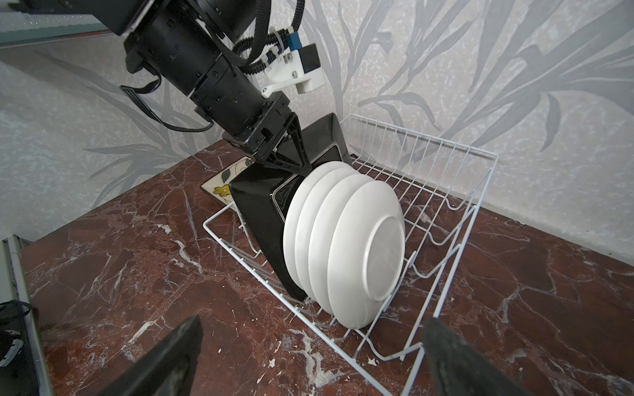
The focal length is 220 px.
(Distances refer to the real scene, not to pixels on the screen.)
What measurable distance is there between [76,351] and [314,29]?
0.775 meters

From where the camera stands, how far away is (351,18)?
0.508 m

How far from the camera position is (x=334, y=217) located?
273mm

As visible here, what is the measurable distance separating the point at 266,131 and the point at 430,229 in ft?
1.303

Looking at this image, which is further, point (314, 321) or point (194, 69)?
point (314, 321)

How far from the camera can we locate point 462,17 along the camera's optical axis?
39.3cm

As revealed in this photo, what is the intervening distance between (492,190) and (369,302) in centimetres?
42.8

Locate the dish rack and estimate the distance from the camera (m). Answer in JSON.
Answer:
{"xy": [425, 137], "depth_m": 0.540}

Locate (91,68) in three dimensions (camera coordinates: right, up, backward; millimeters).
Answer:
(-512, 290, -526)

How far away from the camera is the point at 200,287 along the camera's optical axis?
0.410 metres

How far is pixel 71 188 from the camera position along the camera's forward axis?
1.891ft

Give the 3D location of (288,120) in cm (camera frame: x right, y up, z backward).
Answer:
(-2.3, 8.4, -25.4)

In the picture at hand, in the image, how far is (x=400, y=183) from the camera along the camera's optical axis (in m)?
0.567

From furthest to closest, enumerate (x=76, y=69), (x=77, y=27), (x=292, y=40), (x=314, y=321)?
(x=76, y=69) → (x=77, y=27) → (x=314, y=321) → (x=292, y=40)

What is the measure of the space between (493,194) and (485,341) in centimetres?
32.2

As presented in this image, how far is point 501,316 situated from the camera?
0.345 metres

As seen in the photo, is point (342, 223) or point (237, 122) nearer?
point (237, 122)

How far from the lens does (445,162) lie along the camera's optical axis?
0.538 m
